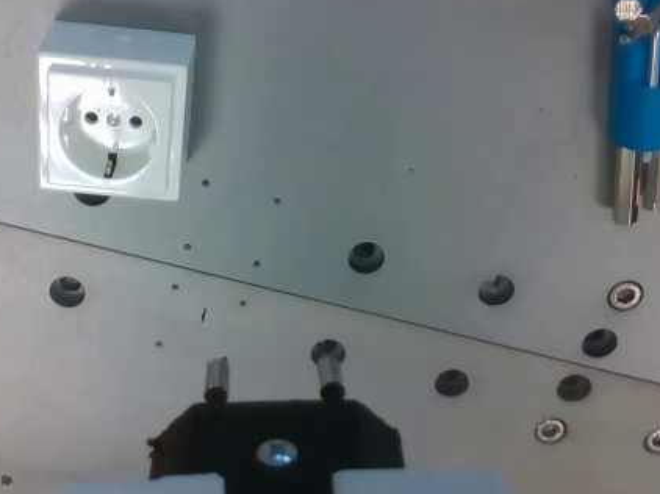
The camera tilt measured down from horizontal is 62°.
